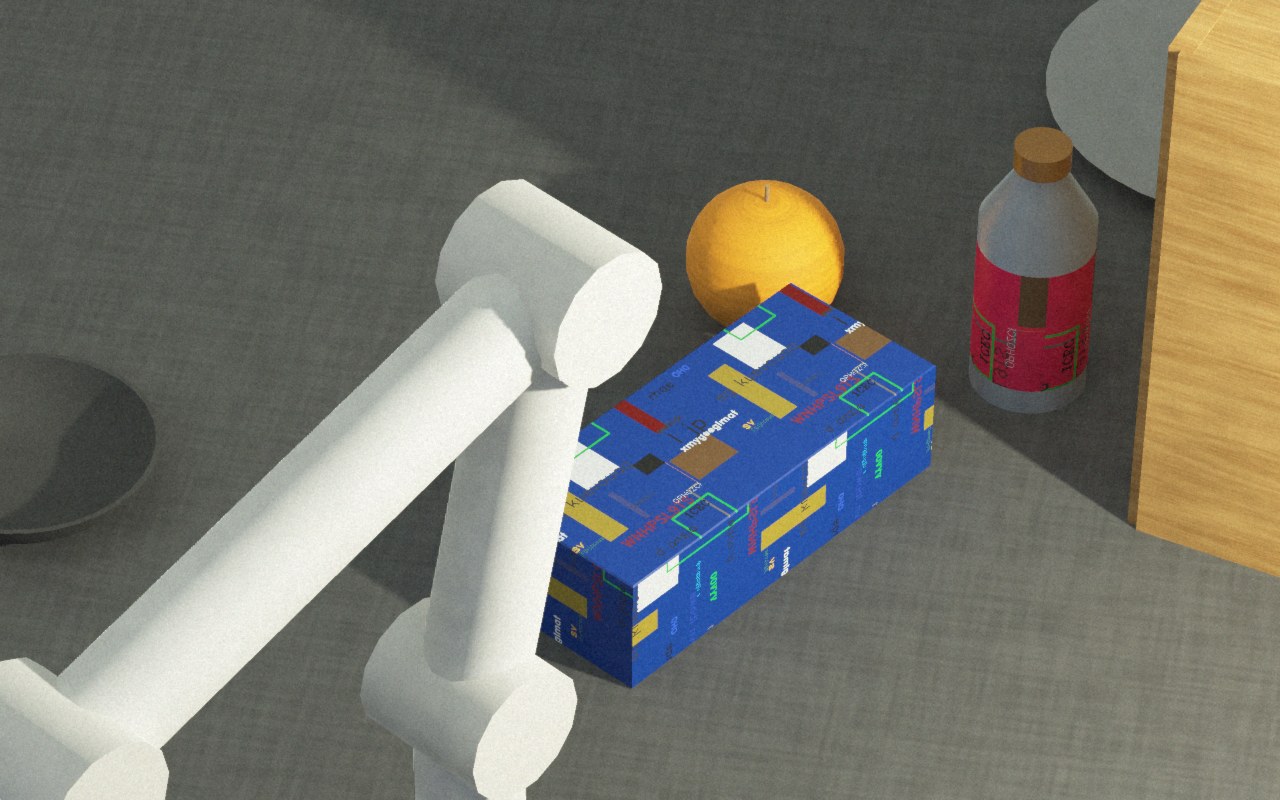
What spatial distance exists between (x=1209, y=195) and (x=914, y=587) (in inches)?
10.49

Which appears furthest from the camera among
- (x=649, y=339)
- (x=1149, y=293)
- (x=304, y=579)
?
(x=649, y=339)

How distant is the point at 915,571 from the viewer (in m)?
2.918

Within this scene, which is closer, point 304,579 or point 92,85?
point 304,579

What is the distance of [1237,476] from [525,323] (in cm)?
57.4

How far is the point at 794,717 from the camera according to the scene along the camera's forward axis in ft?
9.305

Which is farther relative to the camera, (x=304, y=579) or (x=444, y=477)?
(x=444, y=477)

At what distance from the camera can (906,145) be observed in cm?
318.5

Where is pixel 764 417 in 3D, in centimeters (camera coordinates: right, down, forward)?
(6.3, 0.9, 290.3)

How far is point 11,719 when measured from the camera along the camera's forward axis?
2332 mm

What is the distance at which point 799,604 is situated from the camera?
2.899m

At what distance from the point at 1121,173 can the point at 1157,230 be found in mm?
322

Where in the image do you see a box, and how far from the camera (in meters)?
(730, 477), 2.868 meters

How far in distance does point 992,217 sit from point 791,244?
11.6cm

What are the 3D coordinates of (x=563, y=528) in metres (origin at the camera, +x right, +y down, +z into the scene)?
(-0.038, 0.063, 2.838)

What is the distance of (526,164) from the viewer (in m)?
3.169

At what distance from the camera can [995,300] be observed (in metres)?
2.974

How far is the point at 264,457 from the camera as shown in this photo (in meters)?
2.980
